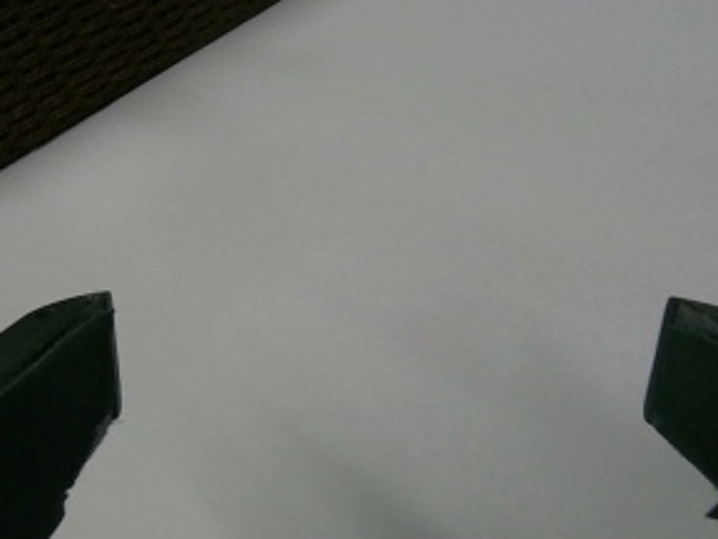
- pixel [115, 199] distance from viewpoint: 0.312 metres
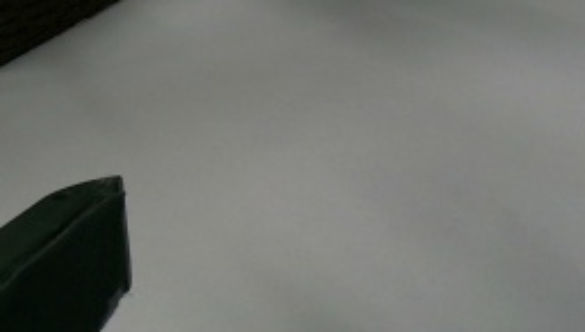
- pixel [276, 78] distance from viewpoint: 0.281 metres
